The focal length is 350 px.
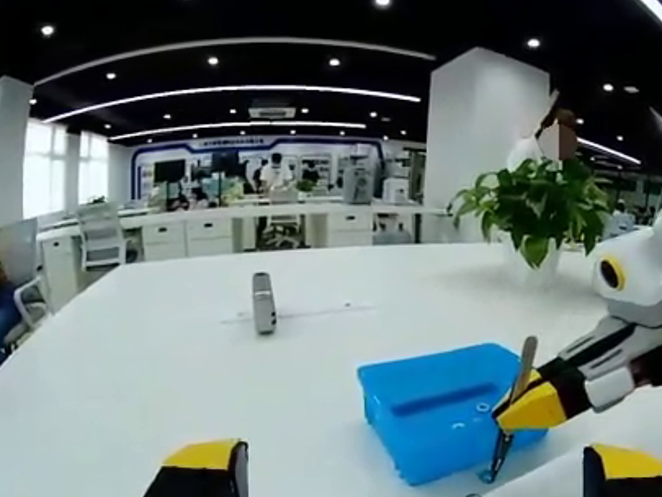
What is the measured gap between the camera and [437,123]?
10.814 ft

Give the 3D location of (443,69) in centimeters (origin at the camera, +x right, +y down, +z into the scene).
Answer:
(106.0, -191.4, 313.8)

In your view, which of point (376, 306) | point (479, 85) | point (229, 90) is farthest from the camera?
point (229, 90)

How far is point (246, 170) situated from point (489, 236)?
16.458 ft

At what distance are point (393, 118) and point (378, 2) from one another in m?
2.699

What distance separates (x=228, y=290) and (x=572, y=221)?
2.482 ft

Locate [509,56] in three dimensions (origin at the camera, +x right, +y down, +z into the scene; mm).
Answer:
(1633, -2009, 2747)

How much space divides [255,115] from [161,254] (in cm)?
347.8

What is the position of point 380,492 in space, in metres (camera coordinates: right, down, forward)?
(0.026, 0.183, 0.212)

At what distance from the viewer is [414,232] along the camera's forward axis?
3744mm

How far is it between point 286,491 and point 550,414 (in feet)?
0.664

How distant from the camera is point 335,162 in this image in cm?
536.1

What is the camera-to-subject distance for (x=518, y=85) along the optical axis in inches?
103.55

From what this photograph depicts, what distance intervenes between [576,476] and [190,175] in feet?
19.858

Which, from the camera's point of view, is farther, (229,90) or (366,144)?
(366,144)

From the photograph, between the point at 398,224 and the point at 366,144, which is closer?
the point at 398,224

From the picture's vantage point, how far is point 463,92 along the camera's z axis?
2823 mm

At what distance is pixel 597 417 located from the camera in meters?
0.244

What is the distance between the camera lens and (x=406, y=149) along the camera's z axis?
201.10 inches

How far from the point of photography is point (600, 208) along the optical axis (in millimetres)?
583

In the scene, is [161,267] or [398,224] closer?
[161,267]

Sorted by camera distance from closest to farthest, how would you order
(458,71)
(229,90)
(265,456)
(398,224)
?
1. (265,456)
2. (458,71)
3. (398,224)
4. (229,90)

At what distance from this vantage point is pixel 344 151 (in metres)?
5.333
